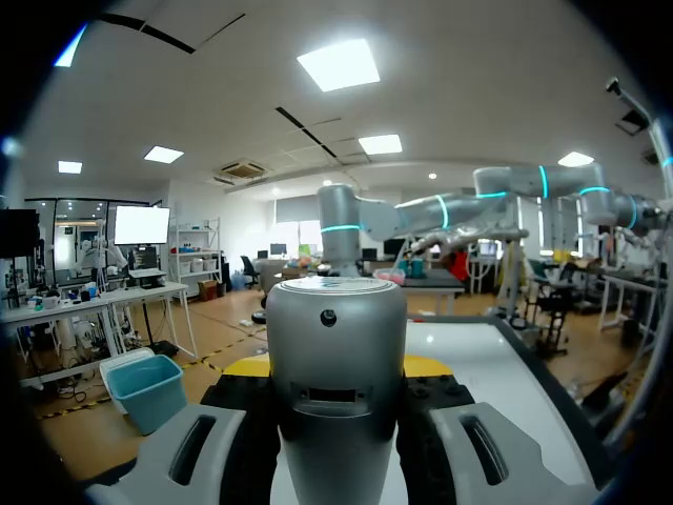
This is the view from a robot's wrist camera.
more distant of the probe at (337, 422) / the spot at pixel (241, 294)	spot at pixel (241, 294)
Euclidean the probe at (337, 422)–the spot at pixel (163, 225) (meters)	2.37
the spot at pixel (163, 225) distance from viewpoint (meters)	1.63
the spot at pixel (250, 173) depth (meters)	4.03
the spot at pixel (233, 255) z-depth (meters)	5.13
